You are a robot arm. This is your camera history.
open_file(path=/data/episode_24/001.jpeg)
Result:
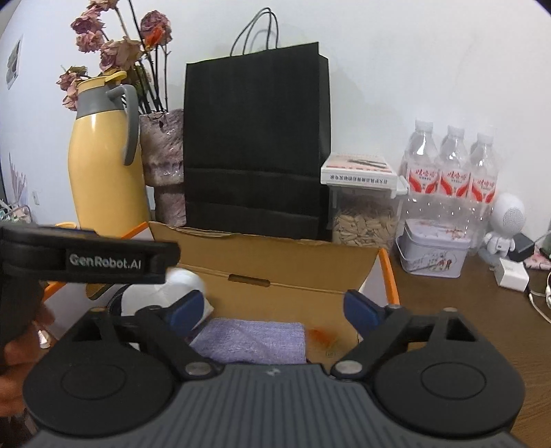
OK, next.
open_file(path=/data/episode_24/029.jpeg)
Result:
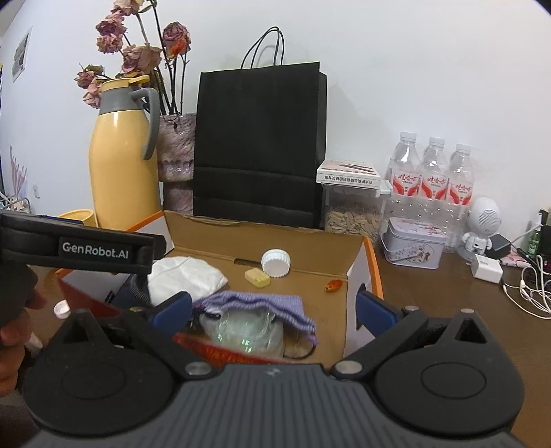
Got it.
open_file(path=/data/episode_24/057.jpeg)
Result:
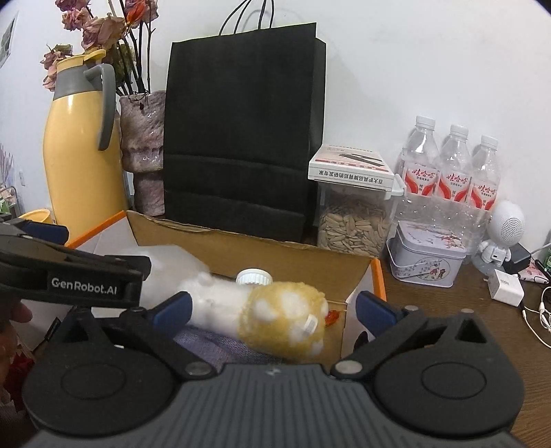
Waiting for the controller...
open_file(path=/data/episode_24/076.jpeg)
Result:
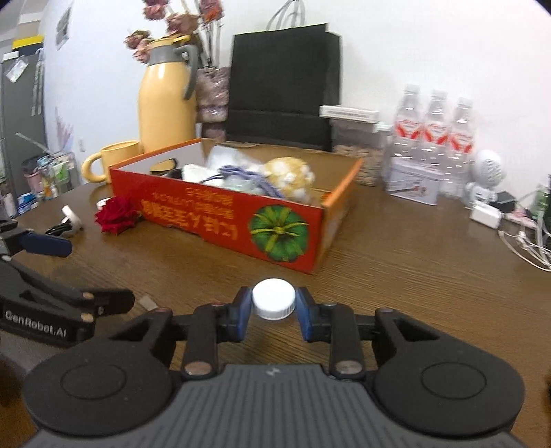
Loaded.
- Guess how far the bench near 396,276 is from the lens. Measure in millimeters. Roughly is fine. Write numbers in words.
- two hundred forty-one millimetres
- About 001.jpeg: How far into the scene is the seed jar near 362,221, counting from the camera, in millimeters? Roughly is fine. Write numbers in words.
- three hundred sixty-one millimetres
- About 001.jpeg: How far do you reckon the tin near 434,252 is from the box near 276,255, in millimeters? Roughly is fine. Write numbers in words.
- two hundred thirty millimetres
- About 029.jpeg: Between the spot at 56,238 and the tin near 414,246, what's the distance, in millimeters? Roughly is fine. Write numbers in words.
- four hundred forty-nine millimetres
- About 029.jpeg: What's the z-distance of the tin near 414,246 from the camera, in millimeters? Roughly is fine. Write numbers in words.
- three hundred eighty-seven millimetres
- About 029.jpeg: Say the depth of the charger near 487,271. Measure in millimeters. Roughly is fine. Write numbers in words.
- three hundred thirty-seven millimetres
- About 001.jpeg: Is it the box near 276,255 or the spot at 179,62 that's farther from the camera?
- the spot at 179,62
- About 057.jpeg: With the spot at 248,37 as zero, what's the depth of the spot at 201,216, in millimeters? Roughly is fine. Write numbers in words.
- one hundred thirty-four millimetres
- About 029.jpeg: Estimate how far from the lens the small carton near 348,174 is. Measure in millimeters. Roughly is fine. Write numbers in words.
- three hundred sixty-two millimetres
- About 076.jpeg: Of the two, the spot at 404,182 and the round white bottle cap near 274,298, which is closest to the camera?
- the round white bottle cap near 274,298
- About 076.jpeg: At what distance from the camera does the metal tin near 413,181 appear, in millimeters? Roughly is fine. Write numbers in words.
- four hundred seventeen millimetres
